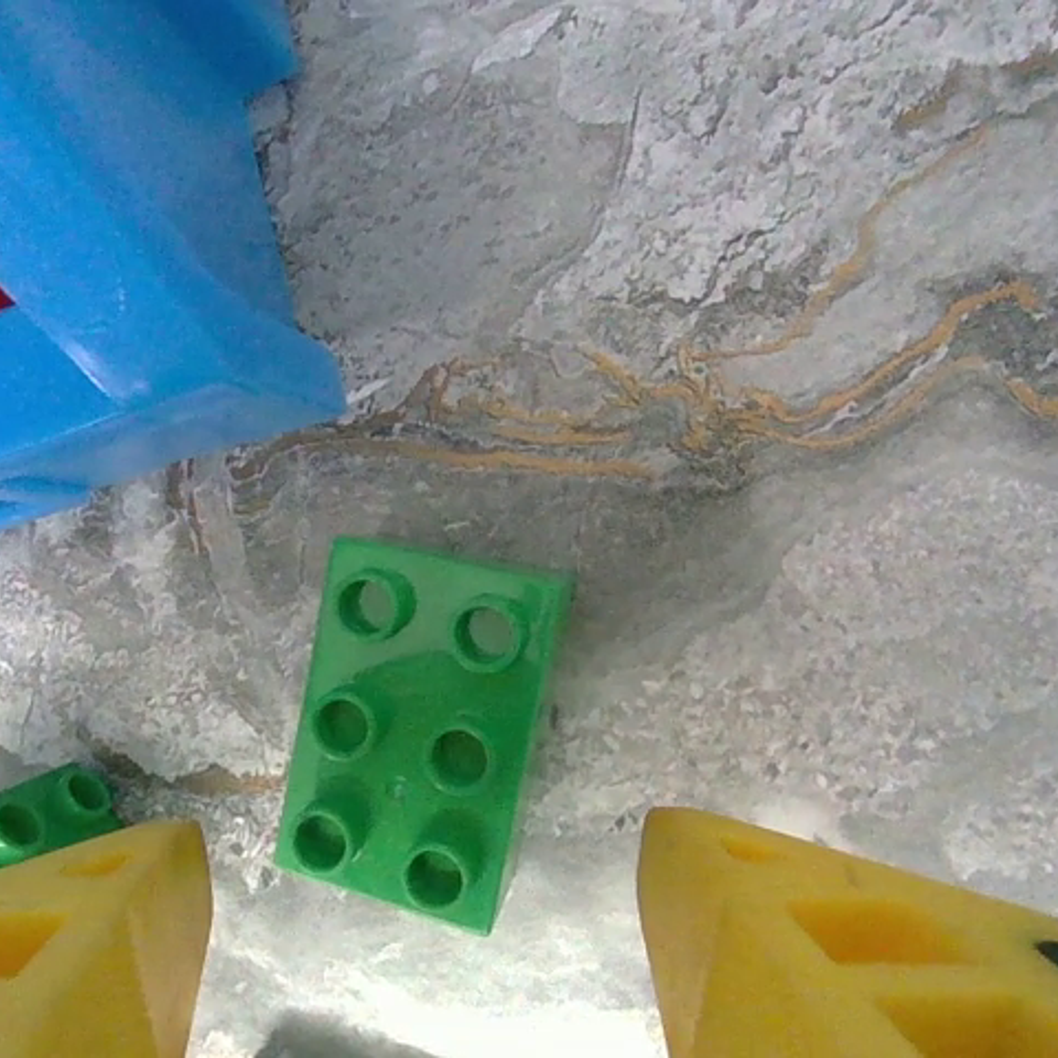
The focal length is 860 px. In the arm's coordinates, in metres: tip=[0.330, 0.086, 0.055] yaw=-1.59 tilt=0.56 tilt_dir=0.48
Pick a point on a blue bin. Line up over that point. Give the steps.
Blue bin: at (71, 133)
Where the gripper would land: (465, 808)
Error right in the image ≈ -0.014 m
Error up in the image ≈ 0.064 m
Image right, in the arm's axes = (cos(yaw), sin(yaw)) = (cos(-1.59), sin(-1.59)) = (-0.019, -1.000)
Image up, in the arm's axes = (-sin(yaw), cos(yaw)) = (1.000, -0.019)
Move = error right * image right + error up * image up = -0.014 * (-0.019, -1.000) + 0.064 * (1.000, -0.019) = (0.064, 0.013) m
New position = tip + move = (0.330, 0.086) + (0.064, 0.013) = (0.394, 0.099) m
Length of the move = sqrt(0.064^2 + 0.013^2) = 0.065 m
Lined up already (within 0.02 m)? 0.065 >= 0.02, so no
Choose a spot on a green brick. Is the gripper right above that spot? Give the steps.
Green brick: at (435, 644)
Where the gripper would land: (465, 808)
Error right in the image ≈ -0.003 m
Error up in the image ≈ 0.021 m
Image right, in the arm's axes = (cos(yaw), sin(yaw)) = (cos(-1.59), sin(-1.59)) = (-0.019, -1.000)
Image up, in the arm's axes = (-sin(yaw), cos(yaw)) = (1.000, -0.019)
Move = error right * image right + error up * image up = -0.003 * (-0.019, -1.000) + 0.021 * (1.000, -0.019) = (0.021, 0.003) m
New position = tip + move = (0.330, 0.086) + (0.021, 0.003) = (0.351, 0.089) m
Length of the move = sqrt(0.021^2 + 0.003^2) = 0.021 m
Lined up (within 0.02 m)? 0.021 >= 0.02, so no
